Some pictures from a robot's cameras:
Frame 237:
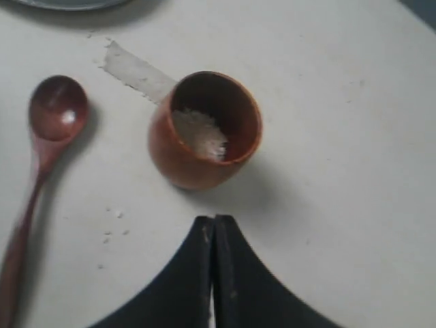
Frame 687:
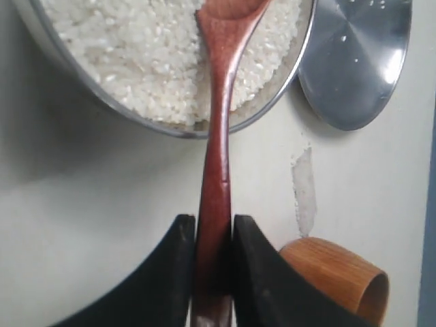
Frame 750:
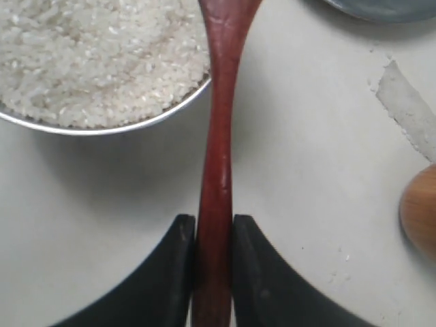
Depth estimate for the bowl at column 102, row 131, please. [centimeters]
About 14.0 centimeters from the camera.
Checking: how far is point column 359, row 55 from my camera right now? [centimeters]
That's 24.1 centimeters.
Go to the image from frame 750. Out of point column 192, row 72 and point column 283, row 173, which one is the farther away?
I think point column 283, row 173.
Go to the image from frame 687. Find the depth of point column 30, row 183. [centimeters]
Its depth is about 15.6 centimeters.
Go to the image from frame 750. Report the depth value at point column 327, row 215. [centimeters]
23.5 centimeters, roughly.
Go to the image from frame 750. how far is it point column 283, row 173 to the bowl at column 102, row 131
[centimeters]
Just about 12.9 centimeters.
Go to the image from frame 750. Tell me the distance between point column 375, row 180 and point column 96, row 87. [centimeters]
Somewhere around 19.9 centimeters.
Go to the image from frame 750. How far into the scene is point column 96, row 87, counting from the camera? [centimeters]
14.8 centimeters, roughly.
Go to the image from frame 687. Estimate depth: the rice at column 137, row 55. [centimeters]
12.2 centimeters or so.
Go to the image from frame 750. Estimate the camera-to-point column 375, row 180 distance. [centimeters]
It's about 24.4 centimeters away.
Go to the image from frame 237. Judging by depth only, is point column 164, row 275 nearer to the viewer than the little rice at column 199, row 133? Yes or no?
yes
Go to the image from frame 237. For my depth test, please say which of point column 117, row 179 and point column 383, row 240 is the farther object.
Point column 383, row 240 is more distant.
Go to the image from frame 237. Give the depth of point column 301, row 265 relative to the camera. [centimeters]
29.2 centimeters, roughly.
